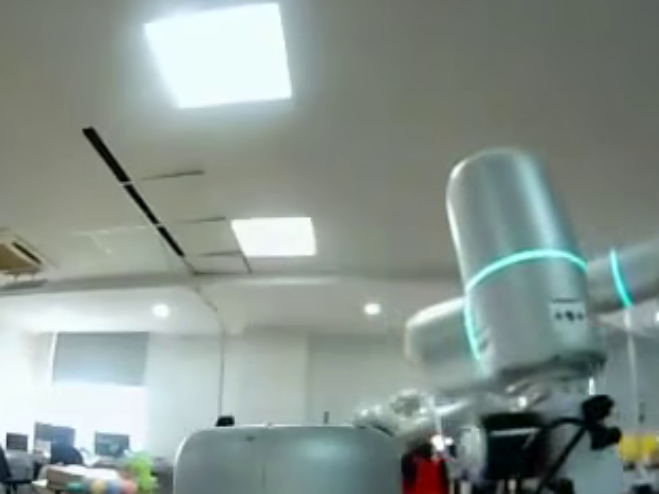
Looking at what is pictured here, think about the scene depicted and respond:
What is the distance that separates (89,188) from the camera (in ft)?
9.06

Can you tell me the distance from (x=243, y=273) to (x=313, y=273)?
25.56 inches

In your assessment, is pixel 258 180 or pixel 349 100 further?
pixel 258 180

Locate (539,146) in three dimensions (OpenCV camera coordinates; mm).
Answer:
(1270, -663, 2484)

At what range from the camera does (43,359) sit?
183.34 inches

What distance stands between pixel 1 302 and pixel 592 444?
567.5cm

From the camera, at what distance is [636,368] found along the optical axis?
12.624ft

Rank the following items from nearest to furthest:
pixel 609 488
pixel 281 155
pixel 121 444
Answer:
1. pixel 609 488
2. pixel 281 155
3. pixel 121 444

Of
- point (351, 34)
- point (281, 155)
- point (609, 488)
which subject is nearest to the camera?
point (609, 488)

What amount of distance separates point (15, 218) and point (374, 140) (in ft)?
9.06

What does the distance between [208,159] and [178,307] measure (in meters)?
2.46

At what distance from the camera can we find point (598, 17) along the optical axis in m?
1.60

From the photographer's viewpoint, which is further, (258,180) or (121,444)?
(121,444)

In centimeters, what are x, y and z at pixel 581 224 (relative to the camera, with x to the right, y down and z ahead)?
(202.6, -27.3, 321.4)

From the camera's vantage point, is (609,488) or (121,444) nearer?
(609,488)

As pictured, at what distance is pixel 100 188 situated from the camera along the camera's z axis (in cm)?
278.5

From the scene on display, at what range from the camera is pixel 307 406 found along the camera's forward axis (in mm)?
4586

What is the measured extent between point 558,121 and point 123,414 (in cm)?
496.6

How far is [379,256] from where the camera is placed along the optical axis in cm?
391.4

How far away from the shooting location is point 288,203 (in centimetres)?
315.0

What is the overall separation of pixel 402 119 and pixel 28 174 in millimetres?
2369

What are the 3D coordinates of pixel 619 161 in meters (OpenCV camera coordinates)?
(1.897, -0.666, 2.476)

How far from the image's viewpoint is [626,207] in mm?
2943
